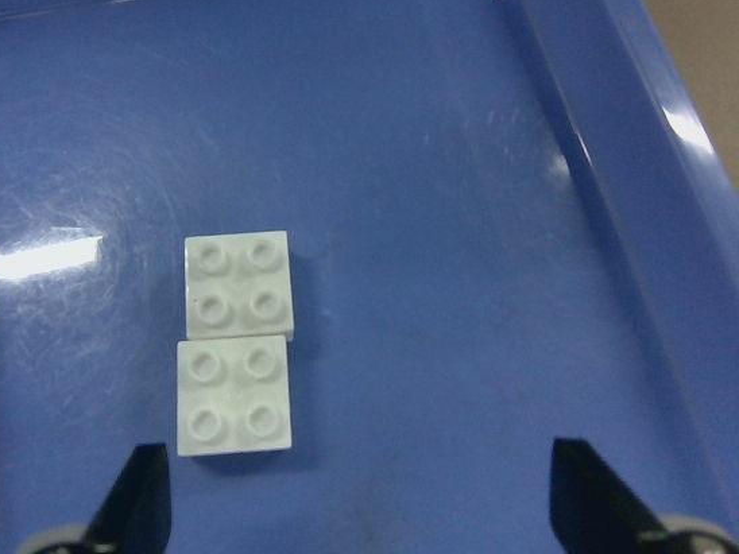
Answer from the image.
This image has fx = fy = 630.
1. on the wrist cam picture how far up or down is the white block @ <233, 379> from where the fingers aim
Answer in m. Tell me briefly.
About 0.012m up.
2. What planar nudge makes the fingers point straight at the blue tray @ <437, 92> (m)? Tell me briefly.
That's 0.036m right and 0.101m up.
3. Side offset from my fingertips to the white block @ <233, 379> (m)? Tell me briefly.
0.034m left, approximately.
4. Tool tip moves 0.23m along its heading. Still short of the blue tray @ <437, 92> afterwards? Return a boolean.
false
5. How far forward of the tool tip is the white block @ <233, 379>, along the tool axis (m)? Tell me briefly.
0.023m forward.
